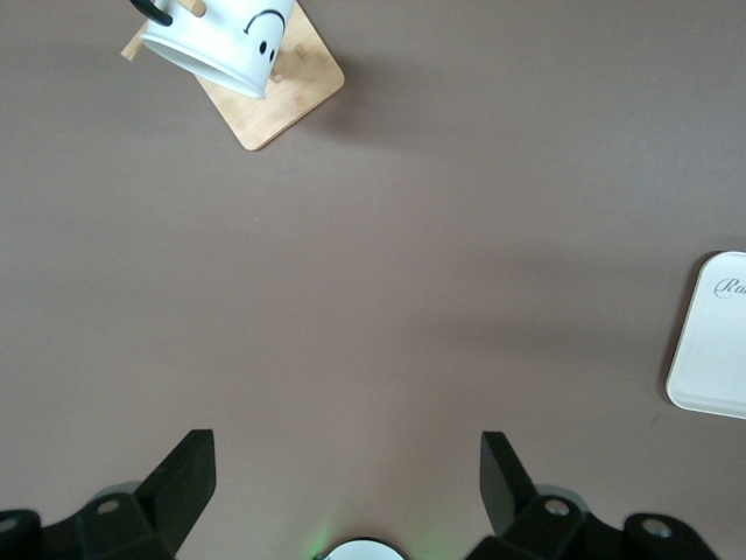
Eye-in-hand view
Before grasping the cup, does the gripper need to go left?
Yes.

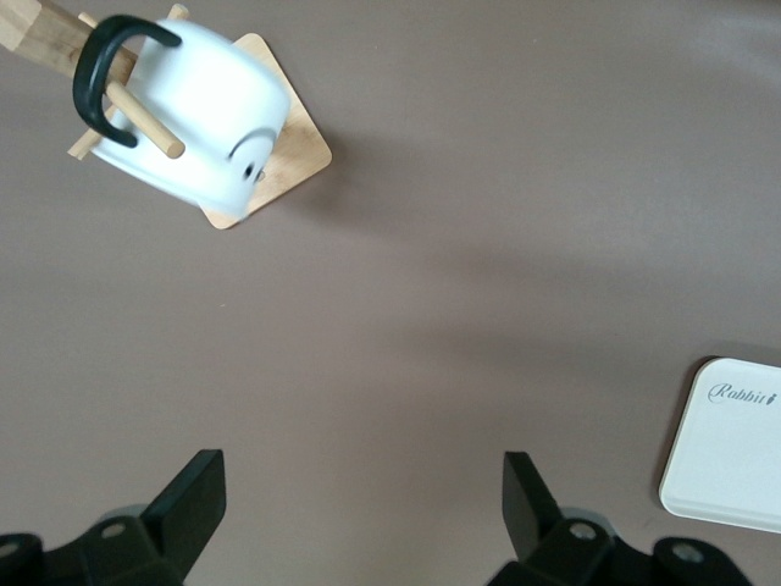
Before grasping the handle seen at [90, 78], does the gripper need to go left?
Yes.

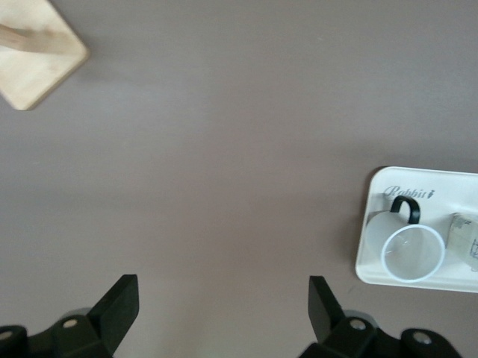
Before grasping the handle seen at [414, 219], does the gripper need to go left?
No.

